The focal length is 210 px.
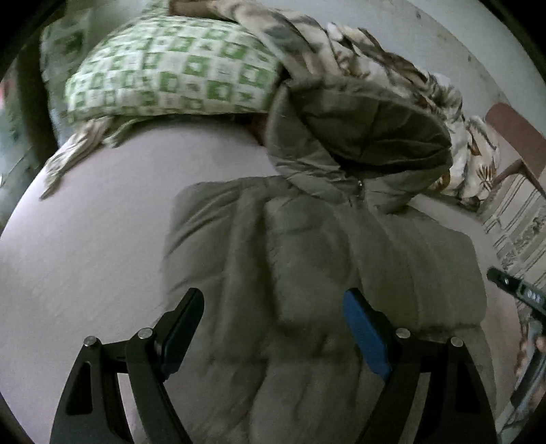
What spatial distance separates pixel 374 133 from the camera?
25.3cm

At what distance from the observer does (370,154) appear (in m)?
0.294

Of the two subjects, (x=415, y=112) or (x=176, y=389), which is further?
(x=415, y=112)

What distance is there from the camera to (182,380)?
12.3cm

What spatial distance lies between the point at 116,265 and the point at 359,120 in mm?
364

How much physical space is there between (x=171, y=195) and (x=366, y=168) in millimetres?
315

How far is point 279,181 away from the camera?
0.300 metres

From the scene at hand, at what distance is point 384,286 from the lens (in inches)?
9.15

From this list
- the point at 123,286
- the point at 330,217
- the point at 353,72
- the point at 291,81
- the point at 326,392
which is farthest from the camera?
the point at 353,72

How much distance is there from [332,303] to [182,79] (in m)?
0.399

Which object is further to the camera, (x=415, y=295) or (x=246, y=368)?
(x=415, y=295)

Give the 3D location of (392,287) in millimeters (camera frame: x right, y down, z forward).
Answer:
(158, 71, 234)

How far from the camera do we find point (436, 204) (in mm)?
440

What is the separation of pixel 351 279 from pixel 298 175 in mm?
166

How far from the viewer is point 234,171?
336 mm

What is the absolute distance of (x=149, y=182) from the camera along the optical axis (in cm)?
28.1

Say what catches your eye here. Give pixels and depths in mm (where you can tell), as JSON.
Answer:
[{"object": "jacket", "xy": [324, 260], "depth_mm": 232}, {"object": "pale bed sheet", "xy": [85, 239]}]

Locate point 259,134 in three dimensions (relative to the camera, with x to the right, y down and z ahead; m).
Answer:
(-0.028, -0.216, 0.425)
